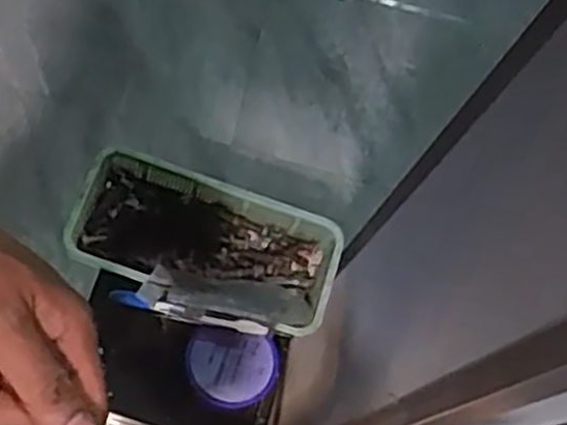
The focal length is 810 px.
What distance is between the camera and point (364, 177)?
146.5cm

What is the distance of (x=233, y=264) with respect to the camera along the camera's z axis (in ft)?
2.872

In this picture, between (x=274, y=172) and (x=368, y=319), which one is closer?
(x=368, y=319)

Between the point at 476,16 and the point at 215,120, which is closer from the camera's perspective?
the point at 215,120

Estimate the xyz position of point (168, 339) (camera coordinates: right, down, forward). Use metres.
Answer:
(-0.125, 0.139, 0.873)

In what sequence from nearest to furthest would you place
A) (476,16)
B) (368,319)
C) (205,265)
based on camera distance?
(368,319) < (205,265) < (476,16)

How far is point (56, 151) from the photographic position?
4.614ft

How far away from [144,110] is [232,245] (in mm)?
649

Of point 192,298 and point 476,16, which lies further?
point 476,16

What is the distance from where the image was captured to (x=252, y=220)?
913 mm

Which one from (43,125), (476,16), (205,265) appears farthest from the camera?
(476,16)

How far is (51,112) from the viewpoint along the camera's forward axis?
1.420 m

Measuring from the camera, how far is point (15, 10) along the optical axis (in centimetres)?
151.3

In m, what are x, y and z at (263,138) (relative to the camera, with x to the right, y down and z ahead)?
(-0.037, -0.134, 1.481)

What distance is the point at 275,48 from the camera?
5.021 feet

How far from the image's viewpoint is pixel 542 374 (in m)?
0.425

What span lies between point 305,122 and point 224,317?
74.5 cm

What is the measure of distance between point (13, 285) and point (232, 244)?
570mm

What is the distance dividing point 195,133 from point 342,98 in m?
0.280

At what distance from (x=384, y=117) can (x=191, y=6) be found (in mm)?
427

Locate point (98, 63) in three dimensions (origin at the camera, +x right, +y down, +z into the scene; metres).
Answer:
(-0.341, -0.275, 1.484)

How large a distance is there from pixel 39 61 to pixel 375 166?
0.644 m

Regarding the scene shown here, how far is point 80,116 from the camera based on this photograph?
1428 mm
